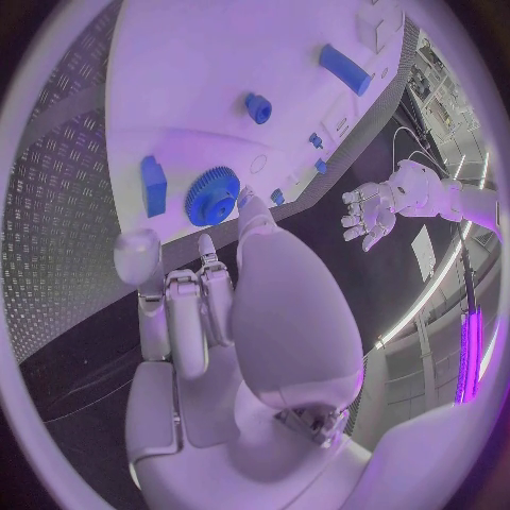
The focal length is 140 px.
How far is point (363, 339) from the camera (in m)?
0.870
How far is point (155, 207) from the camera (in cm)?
7.4
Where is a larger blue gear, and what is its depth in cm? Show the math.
Position in the image: (213, 196)
Edge pixels: (190, 219), (235, 174)
Size in pixels = √((235 − 190)² + (219 − 174)²) = 64 px
Actual size ≈ 5.6 cm
Distance = focal length × actual size ÷ size in pixels = 140 × 5.6 ÷ 64 = 12.2 cm
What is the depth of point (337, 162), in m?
0.369
